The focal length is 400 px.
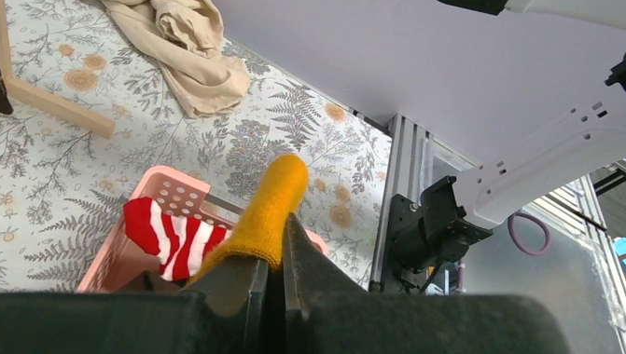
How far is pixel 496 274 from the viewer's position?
27.68 inches

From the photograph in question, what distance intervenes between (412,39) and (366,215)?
0.328 m

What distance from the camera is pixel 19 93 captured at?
0.439 meters

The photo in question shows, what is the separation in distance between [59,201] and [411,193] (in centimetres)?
52.9

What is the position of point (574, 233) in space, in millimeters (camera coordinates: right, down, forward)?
(560, 121, 902)

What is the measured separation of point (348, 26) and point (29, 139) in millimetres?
531

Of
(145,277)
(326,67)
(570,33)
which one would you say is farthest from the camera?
(326,67)

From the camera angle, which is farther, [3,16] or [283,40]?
[283,40]

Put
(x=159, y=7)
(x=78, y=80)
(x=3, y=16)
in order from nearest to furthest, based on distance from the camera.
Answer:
(x=3, y=16)
(x=78, y=80)
(x=159, y=7)

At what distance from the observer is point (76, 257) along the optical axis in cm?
39.2

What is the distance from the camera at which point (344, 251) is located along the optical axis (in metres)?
0.567

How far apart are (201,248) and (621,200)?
12.043 ft

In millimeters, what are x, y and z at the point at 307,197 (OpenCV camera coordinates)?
(-10, 29, 588)

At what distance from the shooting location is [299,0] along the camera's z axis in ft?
2.285

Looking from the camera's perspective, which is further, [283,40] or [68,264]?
[283,40]

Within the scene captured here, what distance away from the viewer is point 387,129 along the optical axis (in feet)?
2.659

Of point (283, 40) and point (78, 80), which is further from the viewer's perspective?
point (283, 40)

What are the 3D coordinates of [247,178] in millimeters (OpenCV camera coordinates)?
(-92, 2, 553)

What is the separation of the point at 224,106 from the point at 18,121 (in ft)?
0.840

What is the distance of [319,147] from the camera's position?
65.9 cm

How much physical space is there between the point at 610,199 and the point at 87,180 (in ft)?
11.734

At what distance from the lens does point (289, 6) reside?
70.8 cm

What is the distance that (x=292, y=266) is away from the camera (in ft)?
0.295
